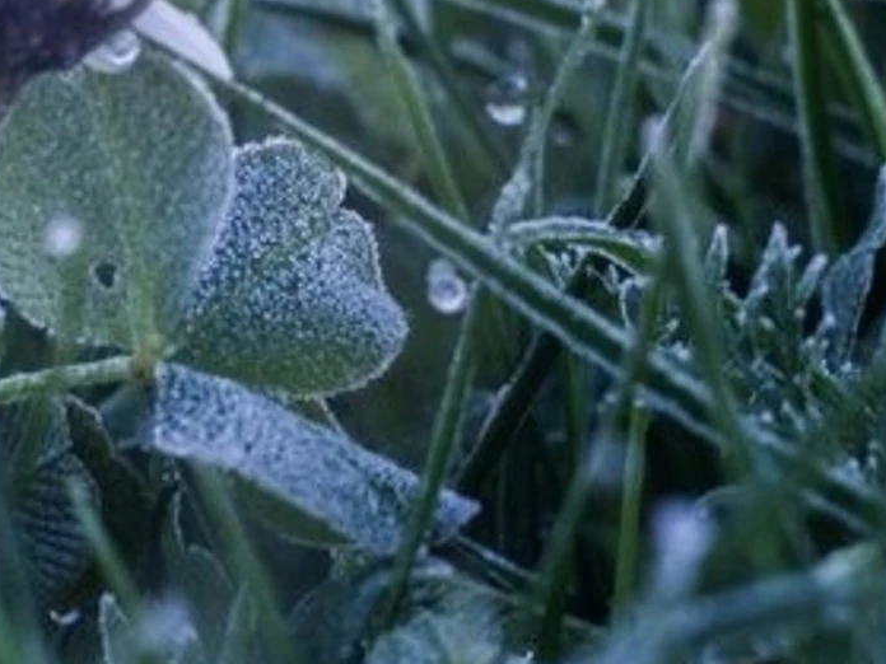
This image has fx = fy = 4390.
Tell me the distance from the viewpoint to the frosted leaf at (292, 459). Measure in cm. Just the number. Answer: 19.4
